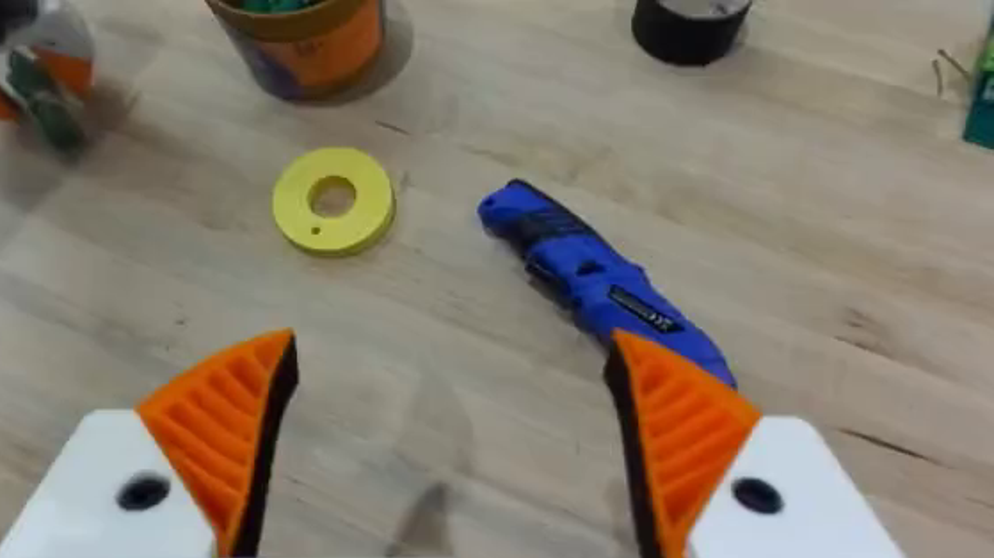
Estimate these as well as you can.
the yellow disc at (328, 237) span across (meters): 0.09
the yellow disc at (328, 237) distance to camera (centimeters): 47
